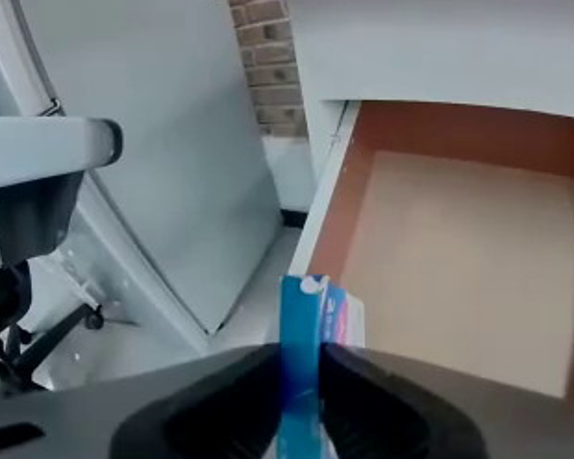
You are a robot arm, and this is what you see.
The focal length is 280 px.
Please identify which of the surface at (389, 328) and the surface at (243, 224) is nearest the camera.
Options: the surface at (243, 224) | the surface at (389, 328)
the surface at (389, 328)
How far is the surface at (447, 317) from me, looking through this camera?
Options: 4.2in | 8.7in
8.7in
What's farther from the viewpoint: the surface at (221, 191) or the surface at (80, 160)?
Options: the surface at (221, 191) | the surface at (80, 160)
the surface at (221, 191)
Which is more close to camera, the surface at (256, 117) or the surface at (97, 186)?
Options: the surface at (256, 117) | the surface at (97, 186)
the surface at (97, 186)
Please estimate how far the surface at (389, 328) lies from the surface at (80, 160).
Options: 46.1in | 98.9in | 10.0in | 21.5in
10.0in
